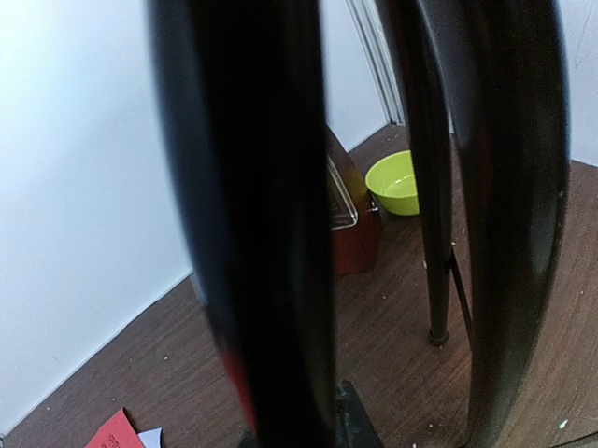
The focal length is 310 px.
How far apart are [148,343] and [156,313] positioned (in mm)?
60

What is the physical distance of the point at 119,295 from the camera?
473 mm

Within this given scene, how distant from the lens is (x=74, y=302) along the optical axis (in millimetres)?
428

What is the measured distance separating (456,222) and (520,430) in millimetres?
259

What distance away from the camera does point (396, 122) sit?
687 millimetres

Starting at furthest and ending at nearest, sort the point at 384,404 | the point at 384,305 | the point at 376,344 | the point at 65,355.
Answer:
the point at 65,355
the point at 384,305
the point at 376,344
the point at 384,404

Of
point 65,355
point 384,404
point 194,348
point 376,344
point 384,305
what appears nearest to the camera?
point 384,404

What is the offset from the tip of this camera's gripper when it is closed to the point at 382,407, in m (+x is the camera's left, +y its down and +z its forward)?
(-0.065, 0.099, 0.148)

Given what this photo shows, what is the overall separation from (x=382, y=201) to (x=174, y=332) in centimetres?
34.3

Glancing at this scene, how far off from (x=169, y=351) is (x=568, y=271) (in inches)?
19.63

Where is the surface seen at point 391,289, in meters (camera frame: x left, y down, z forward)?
(-0.094, 0.062, 0.335)

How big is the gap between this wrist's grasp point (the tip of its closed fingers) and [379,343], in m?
0.218

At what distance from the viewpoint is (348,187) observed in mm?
338

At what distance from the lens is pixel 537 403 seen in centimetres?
18.2

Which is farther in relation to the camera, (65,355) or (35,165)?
(65,355)

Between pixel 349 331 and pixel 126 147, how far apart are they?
41.1 cm

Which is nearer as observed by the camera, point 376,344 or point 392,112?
point 376,344

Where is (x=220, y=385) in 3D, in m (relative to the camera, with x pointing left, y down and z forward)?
(0.097, 0.172, 0.317)

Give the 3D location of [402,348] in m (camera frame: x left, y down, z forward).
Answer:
(-0.091, 0.110, 0.277)

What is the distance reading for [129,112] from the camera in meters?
0.403

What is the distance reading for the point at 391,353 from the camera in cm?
27.8

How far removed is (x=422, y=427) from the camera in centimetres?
21.3

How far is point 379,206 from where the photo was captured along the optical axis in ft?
1.466

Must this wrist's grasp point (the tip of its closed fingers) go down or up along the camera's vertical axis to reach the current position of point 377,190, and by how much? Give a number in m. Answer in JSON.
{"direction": "up", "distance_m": 0.111}

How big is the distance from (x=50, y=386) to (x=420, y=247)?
688 mm

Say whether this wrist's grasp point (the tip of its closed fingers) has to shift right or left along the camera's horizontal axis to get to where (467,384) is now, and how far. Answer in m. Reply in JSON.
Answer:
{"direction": "right", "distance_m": 0.137}

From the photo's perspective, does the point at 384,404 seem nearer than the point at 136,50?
Yes
